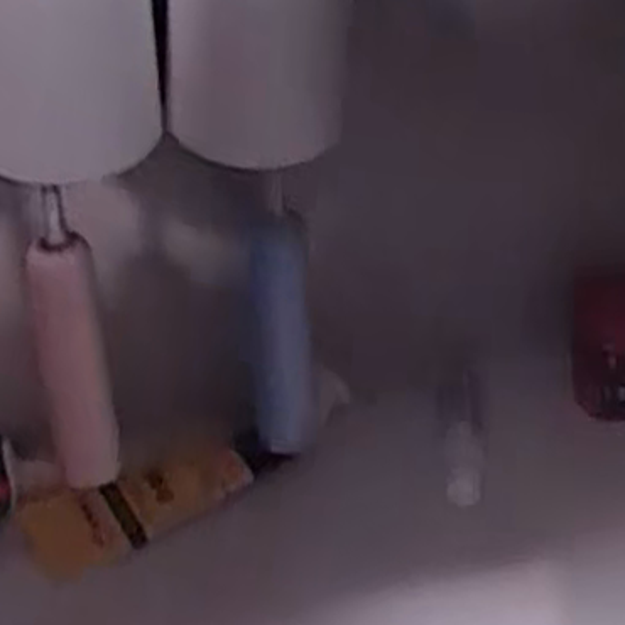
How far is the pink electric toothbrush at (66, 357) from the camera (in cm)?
56.7
